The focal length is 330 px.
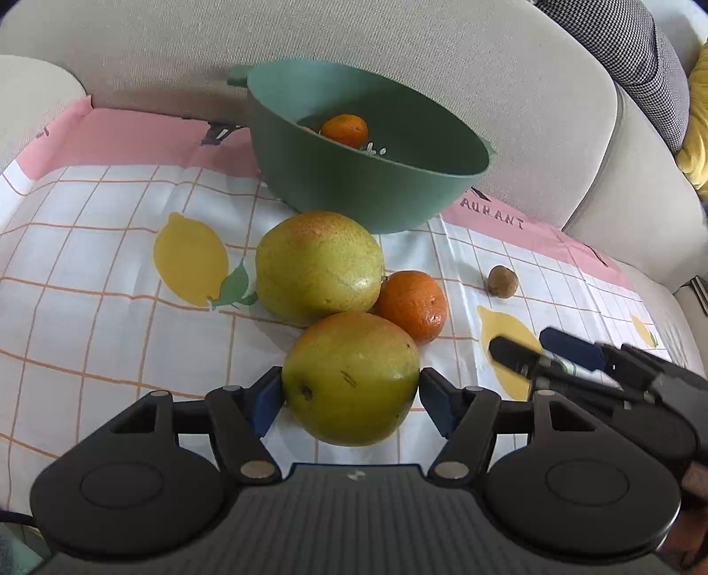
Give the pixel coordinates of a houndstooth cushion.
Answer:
(637, 58)

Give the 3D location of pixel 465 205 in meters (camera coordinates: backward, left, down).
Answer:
(-0.339, -0.118, -0.096)

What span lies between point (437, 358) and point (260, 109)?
19.4 centimetres

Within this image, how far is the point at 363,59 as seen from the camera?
287 mm

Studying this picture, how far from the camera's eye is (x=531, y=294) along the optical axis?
0.291 metres

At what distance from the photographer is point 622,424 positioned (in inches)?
3.69

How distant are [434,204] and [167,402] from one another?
18.6cm

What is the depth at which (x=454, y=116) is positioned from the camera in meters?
0.274

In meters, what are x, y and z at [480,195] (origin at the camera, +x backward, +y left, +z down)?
(-0.392, -0.159, -0.125)

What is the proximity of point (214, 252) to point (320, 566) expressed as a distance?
191 millimetres

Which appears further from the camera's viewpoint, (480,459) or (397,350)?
(397,350)

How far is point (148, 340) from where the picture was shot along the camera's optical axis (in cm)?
15.2

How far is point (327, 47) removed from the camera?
0.274 metres

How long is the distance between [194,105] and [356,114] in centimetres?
18.1

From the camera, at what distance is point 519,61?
0.301 meters

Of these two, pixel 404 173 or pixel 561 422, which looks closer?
pixel 561 422

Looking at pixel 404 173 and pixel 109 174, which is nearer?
pixel 404 173

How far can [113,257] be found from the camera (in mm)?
166
